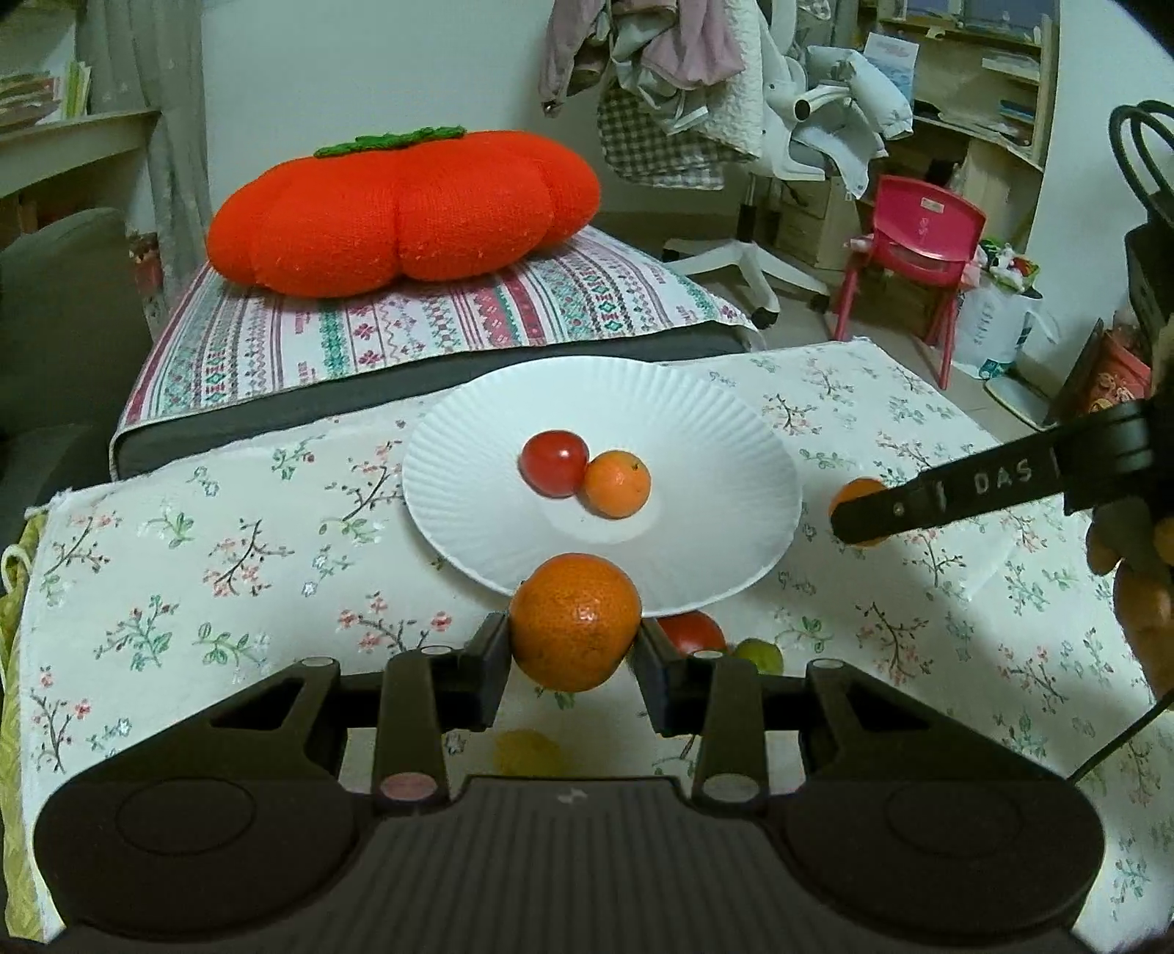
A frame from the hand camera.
- Copying the photo's arrangement of the red tomato at pixel (552, 461) and the red stool at pixel (927, 233) onto a shelf, which side would the red stool at pixel (927, 233) occupy, right or left?
- Right.
- For the sentence 'the red tomato at pixel (552, 461) is ___ than the orange pumpkin pillow at pixel (425, 203)', which word would give a correct statement, bigger or smaller?
- Smaller.
- Suppose a half-photo thumbnail must include the red stool at pixel (927, 233). Which half, right or left, should it show?
- Right.
- Would a student be correct in claiming the camera is closer to the red tomato at pixel (552, 461) than to the red stool at pixel (927, 233)?
- Yes.
